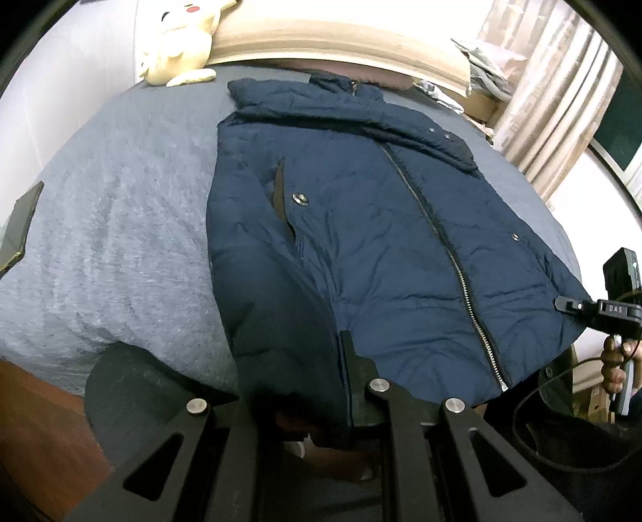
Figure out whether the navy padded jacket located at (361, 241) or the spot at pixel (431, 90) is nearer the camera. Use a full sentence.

Of the spot at pixel (431, 90) and the navy padded jacket located at (361, 241), nearest the camera position is the navy padded jacket located at (361, 241).

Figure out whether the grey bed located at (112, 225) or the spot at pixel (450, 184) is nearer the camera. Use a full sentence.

Of the spot at pixel (450, 184) and the grey bed located at (112, 225), nearest the camera position is the grey bed located at (112, 225).

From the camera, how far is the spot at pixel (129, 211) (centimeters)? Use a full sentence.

Relative to the camera, the spot at pixel (129, 211) sits at a depth of 17.3 cm.

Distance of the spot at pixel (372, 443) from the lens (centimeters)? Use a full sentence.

The spot at pixel (372, 443) is at a depth of 6.7 cm.

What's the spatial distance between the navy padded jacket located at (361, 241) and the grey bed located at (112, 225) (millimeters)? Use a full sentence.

The estimated distance from the grey bed located at (112, 225) to the navy padded jacket located at (361, 241) is 225 mm.

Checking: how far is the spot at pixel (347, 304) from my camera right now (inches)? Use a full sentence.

The spot at pixel (347, 304) appears at a camera distance of 6.2 in.

